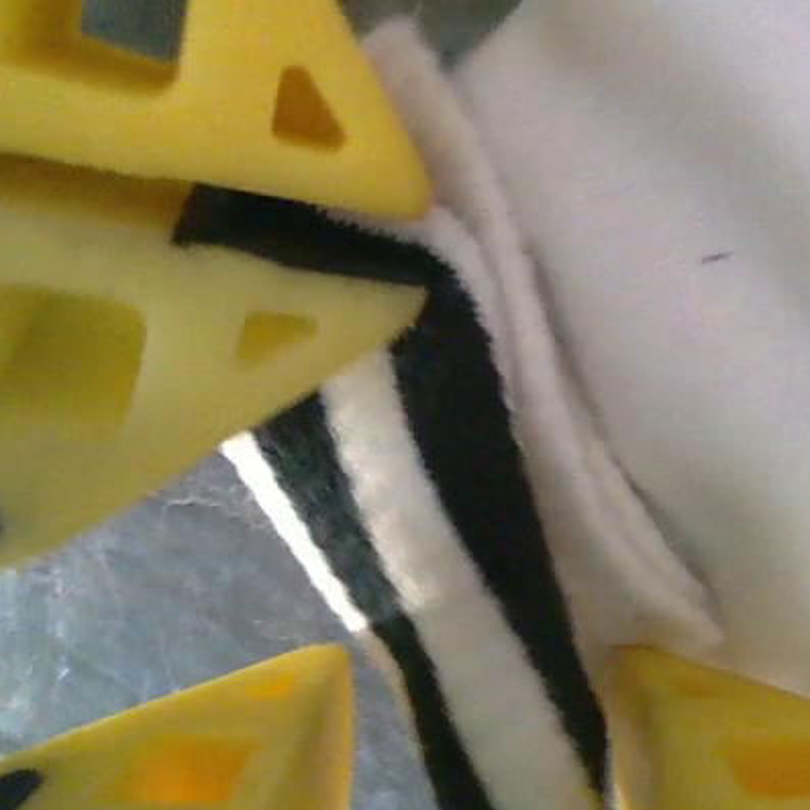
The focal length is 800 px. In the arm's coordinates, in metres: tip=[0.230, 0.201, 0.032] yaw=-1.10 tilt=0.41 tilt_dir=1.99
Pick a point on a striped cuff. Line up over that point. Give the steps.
Striped cuff: pixel (453, 515)
Spot straight below the gripper: (484, 684)
Offset right in the image ≈ 0.000 m
Offset up in the image ≈ 0.029 m
Image right, in the arm's axes = (cos(yaw), sin(yaw)) = (cos(-1.10), sin(-1.10)) = (0.454, -0.891)
Image up, in the arm's axes = (-sin(yaw), cos(yaw)) = (0.891, 0.454)
Move = offset right × image right + offset up × image up = 0.000 × (0.454, -0.891) + 0.029 × (0.891, 0.454) = (0.026, 0.013) m
Target = tip + move = (0.230, 0.201) + (0.026, 0.013) = (0.256, 0.214) m
Distance to move = √(0.026² + 0.013²) = 0.029 m
Already lined up (within 0.02 m)? 0.029 ≥ 0.02, so no
